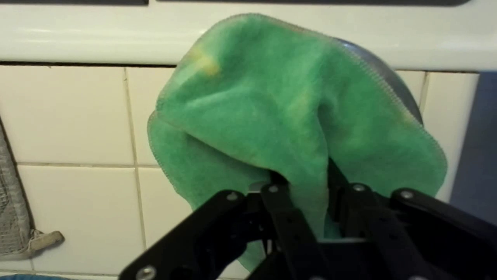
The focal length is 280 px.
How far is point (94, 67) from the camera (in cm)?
21.7
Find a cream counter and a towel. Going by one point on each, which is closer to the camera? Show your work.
Cream counter: at (78, 120), depth ≈ 22.9 cm
Towel: at (252, 97), depth ≈ 14.1 cm
Compare the depths: 14.1 < 22.9
Closer: towel
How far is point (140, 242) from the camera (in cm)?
25.8
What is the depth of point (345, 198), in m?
0.128
